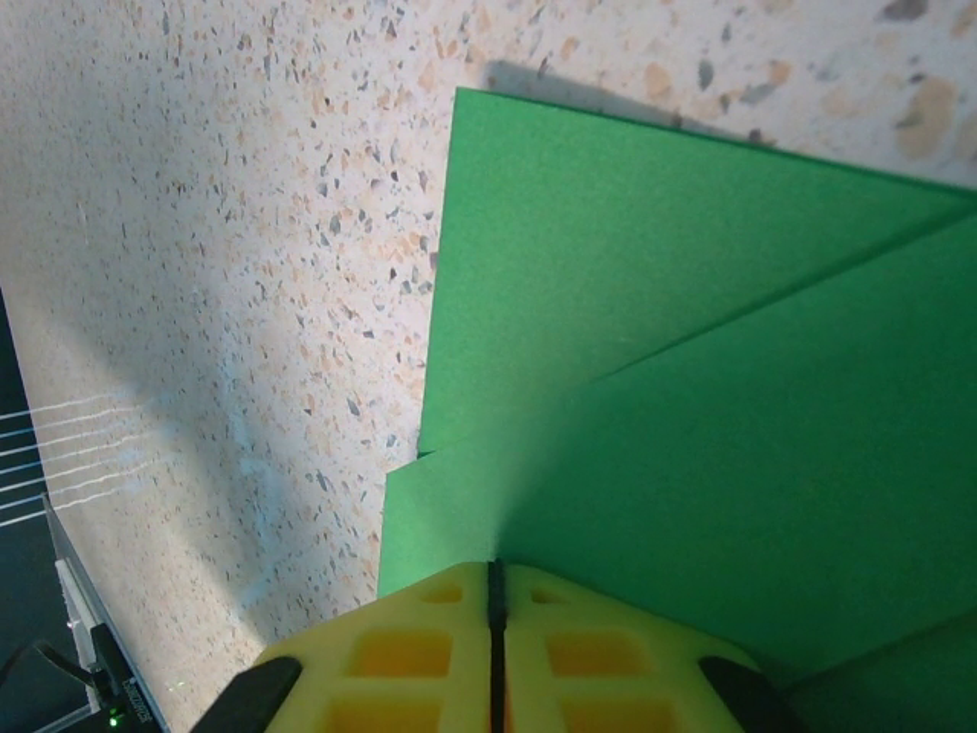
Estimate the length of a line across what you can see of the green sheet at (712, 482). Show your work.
Physical span ≈ 3.8 cm
Edge pixels: (657, 356), (797, 678)
Apparent span = √((797 - 657)² + (678 - 356)²) = 351 px
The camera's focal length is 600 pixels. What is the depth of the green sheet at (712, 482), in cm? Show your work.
Distance = focal length · physical span / apparent span = 600 · 3.8 / 351 = 6.5 cm
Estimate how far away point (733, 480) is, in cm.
6.3
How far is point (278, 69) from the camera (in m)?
0.11
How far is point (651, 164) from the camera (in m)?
0.06
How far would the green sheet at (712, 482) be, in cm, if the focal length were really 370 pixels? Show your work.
Distance = focal length · physical span / apparent span = 370 · 3.8 / 351 = 4.0 cm
